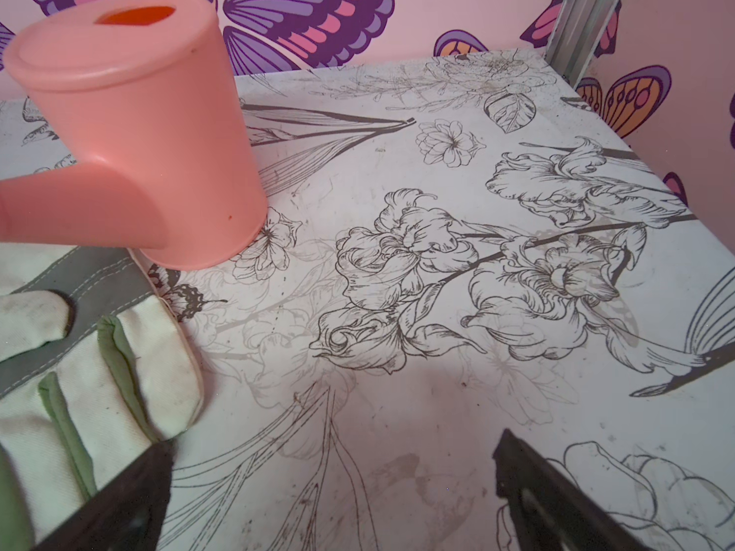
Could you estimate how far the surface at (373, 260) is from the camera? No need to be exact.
I'd say 22 centimeters.
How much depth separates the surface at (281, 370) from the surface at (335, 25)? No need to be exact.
Approximately 18 centimeters.
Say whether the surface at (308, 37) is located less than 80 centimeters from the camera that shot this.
Yes.
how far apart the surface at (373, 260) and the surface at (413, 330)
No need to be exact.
Approximately 5 centimeters.
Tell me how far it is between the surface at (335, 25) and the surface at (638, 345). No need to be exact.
Best guess: 37 centimeters.
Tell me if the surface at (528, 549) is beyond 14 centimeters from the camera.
No.
